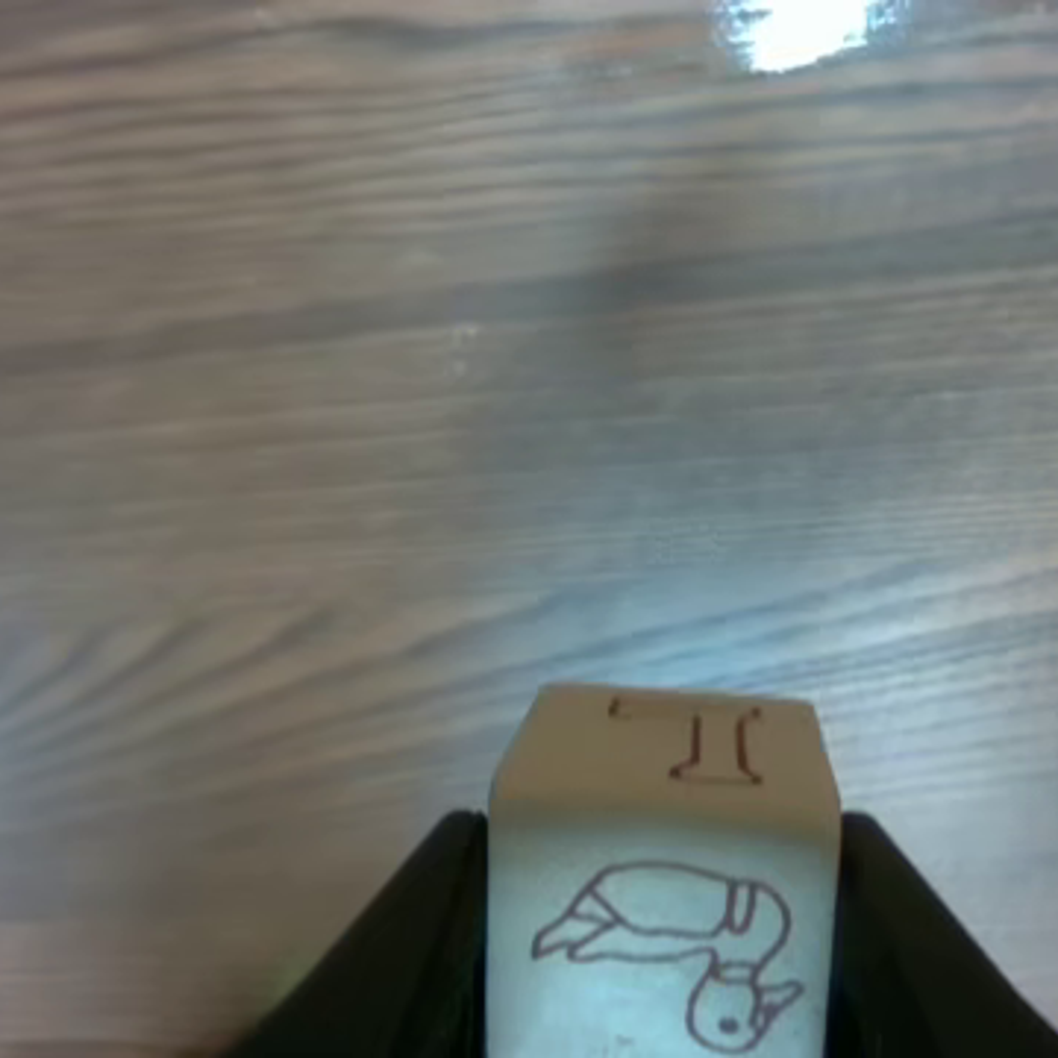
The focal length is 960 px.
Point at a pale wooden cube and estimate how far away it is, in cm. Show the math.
Pixel: (662, 803)
Edge pixels: (489, 871), (836, 871)
Span in pixels = 836 − 489 = 347 px
Actual span ≈ 2.9 cm
Depth = focal length × actual span ÷ span in pixels = 960 × 2.9 ÷ 347 = 8.0 cm
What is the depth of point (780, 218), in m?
0.24
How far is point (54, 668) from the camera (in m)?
0.31
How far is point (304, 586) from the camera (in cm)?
29.3
